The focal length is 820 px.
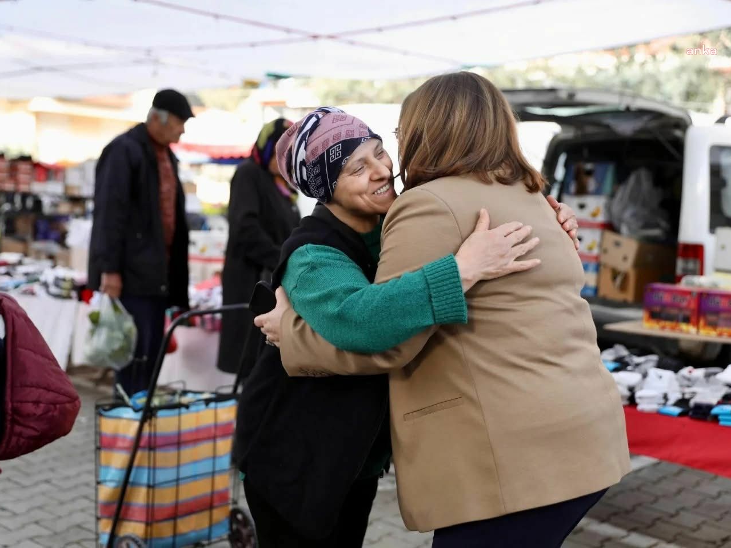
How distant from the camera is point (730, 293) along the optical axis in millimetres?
3787

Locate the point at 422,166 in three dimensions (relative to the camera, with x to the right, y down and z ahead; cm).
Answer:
(12, -24, 180)

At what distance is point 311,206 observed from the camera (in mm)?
8094

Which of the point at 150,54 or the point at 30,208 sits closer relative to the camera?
the point at 150,54

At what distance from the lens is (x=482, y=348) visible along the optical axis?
1677mm

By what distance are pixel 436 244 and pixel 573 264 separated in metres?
0.34

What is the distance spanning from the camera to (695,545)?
4.15m

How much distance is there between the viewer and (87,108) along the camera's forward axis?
2899cm

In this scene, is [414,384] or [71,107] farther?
[71,107]

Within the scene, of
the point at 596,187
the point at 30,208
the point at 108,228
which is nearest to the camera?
the point at 108,228

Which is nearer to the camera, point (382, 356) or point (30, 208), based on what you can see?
point (382, 356)

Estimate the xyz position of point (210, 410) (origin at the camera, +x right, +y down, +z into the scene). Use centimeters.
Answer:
(-68, 60, 358)

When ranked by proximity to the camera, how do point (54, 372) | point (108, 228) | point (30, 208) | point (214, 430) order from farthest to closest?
point (30, 208), point (108, 228), point (214, 430), point (54, 372)

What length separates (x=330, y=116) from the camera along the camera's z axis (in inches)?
77.4

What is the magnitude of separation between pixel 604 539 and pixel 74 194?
33.2ft

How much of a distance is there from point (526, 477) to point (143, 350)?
3384 mm

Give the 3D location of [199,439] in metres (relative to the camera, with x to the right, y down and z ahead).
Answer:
(-0.72, 0.72, 3.55)

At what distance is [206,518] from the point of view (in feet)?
11.8

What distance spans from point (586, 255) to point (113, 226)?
393 cm

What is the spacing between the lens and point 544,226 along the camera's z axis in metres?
1.78

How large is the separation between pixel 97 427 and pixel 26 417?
1009 mm

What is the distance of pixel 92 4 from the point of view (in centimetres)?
542

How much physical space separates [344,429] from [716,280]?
291 centimetres
